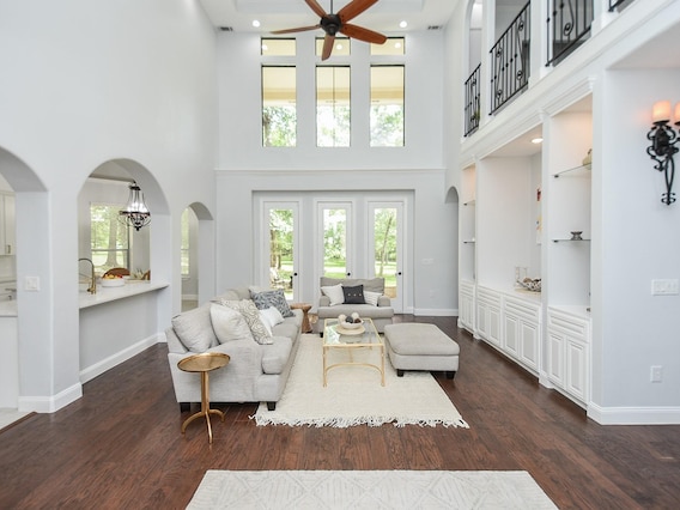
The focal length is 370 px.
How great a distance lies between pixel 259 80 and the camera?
7962mm

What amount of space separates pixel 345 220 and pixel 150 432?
6000 mm

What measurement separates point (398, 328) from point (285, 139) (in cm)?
522

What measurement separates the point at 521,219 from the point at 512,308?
1705mm

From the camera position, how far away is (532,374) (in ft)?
14.4

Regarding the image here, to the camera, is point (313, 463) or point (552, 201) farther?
point (552, 201)

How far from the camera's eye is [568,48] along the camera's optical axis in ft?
12.2

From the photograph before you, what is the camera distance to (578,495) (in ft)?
7.60

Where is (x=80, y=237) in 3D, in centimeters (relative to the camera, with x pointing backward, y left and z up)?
(-791, 568, 38)

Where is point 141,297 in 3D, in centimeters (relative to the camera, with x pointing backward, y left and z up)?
(-525, 287, -61)

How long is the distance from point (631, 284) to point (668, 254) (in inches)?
15.0

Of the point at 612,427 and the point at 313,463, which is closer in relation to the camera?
the point at 313,463

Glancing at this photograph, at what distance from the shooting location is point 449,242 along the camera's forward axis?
8.09 metres

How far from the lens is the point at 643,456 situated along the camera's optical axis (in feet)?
8.95

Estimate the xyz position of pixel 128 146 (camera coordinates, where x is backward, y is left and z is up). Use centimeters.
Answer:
(-448, 261, 134)

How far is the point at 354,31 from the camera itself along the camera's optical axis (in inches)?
194

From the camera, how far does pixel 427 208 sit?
8050 millimetres

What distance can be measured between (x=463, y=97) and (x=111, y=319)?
6670 millimetres

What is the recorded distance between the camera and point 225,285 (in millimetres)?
8008

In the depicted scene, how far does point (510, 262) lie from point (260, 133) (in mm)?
5600

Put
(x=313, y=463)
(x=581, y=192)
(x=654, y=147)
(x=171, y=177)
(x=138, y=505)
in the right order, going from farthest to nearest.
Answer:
(x=171, y=177), (x=581, y=192), (x=654, y=147), (x=313, y=463), (x=138, y=505)

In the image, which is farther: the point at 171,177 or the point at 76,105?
the point at 171,177

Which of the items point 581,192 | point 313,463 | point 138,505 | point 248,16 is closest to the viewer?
point 138,505
